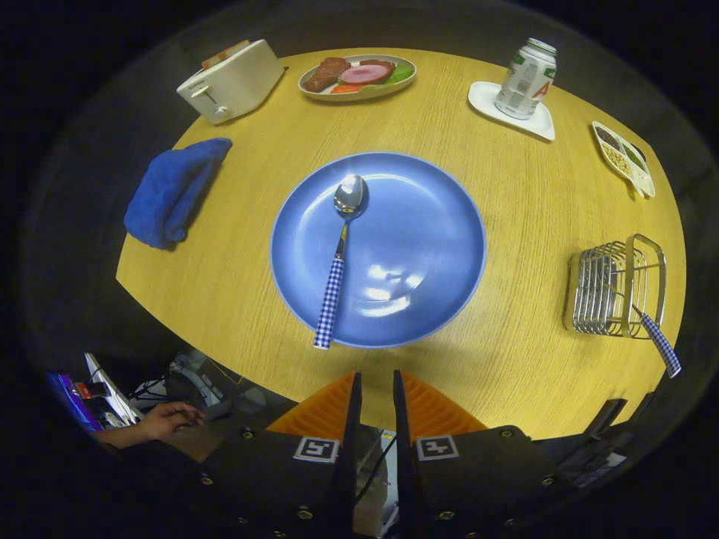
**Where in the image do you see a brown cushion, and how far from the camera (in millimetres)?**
I can't tell, because I don't see any brown cushion.

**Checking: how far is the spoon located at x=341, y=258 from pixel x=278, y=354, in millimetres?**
I'd say 143 mm.

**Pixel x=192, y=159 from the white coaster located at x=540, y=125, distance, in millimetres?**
approx 526 mm

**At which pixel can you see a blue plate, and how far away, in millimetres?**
x=420, y=248, 235 mm

